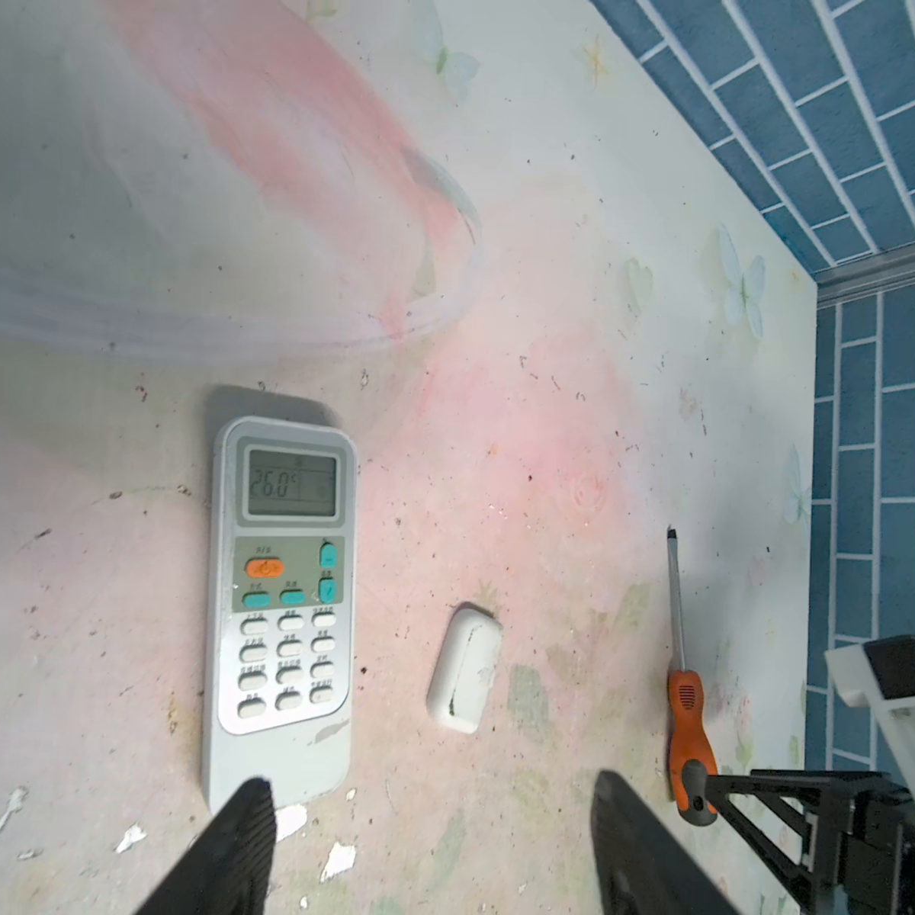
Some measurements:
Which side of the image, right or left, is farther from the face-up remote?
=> right
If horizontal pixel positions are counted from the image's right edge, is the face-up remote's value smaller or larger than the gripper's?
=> larger
